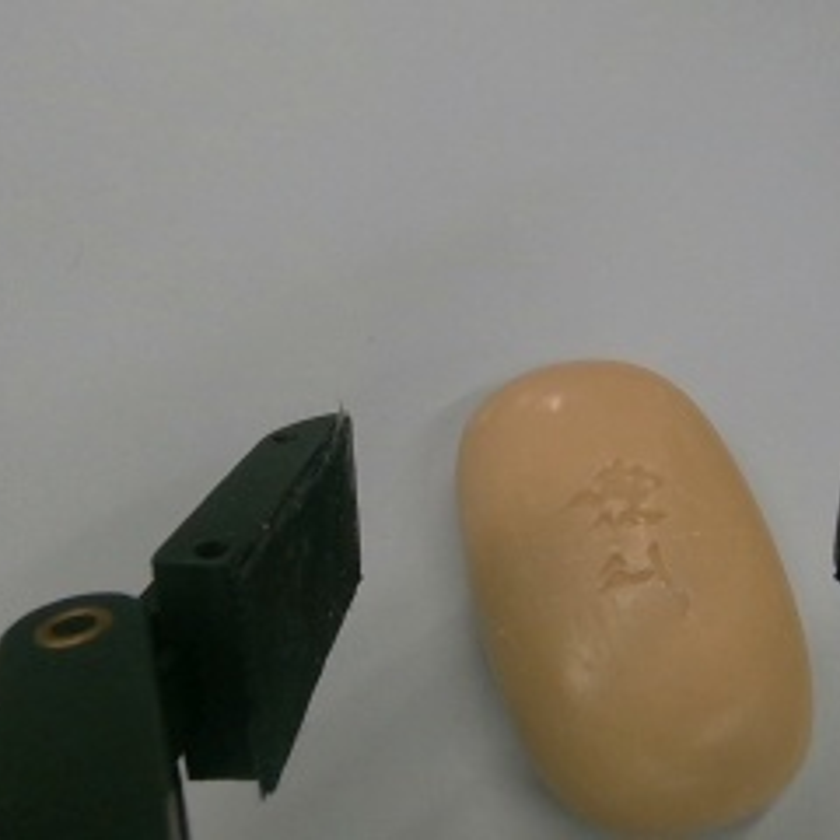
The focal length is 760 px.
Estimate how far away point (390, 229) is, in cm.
20.6
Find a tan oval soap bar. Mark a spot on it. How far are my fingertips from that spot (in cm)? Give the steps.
Where the fingertips would meet: pixel (583, 470), depth ≈ 11.4 cm
Tan oval soap bar: pixel (624, 565), depth ≈ 13.2 cm
Forward = object depth - fingertip depth = 13.2 - 11.4 = 1.8 cm
Right of the fingertips ≈ 0.9 cm
Down from the fingertips ≈ 1.8 cm
Total distance = √(forward² + right² + down²) = √(1.8² + 0.9² + 1.8²) = 2.7 cm
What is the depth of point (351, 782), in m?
0.14
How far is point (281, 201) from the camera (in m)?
0.21
